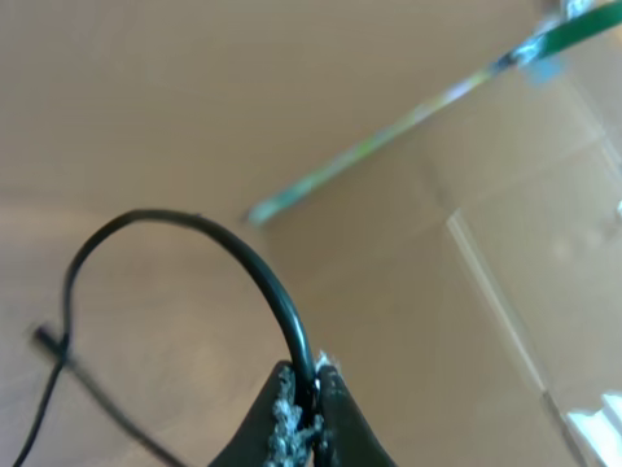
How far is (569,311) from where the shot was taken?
0.793 metres

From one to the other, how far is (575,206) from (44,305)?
89.4 cm

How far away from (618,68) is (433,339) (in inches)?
24.48

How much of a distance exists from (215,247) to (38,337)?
16.31 inches

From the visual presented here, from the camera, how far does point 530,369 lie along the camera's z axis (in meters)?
0.825

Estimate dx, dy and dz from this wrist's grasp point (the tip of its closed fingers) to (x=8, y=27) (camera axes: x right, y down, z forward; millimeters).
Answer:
(-273, -220, 283)

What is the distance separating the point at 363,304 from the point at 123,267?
0.533 meters

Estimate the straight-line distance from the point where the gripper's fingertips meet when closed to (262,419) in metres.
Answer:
0.031

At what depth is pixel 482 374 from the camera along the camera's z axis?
2.837 feet

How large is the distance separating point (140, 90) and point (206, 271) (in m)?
0.414

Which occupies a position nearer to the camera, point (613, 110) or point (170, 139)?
point (170, 139)

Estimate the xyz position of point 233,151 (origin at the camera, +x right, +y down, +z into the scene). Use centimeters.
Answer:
(-13.7, -14.6, 74.9)

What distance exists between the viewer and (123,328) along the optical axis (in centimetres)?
63.2

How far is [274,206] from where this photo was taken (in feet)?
3.575

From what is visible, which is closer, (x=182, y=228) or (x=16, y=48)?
(x=16, y=48)

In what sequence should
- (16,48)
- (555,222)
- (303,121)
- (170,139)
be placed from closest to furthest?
(16,48) → (170,139) → (303,121) → (555,222)

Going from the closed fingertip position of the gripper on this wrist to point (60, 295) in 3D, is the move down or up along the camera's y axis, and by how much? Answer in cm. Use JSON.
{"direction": "down", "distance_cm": 5.1}

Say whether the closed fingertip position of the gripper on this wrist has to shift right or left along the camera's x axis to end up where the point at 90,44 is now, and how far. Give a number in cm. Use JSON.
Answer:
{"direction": "left", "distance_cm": 22.5}

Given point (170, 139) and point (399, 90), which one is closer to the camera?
point (170, 139)

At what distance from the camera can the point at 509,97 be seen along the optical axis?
83.4cm

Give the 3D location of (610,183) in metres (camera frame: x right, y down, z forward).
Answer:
(0.546, -0.091, 0.758)

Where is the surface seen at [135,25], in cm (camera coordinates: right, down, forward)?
(-17.9, -21.2, 42.7)

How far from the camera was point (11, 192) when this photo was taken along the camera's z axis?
0.587 m

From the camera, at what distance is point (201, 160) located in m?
0.731

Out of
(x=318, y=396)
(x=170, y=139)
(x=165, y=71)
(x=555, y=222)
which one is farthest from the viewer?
(x=555, y=222)

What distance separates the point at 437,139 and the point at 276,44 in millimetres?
484

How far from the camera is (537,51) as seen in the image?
2.661 ft
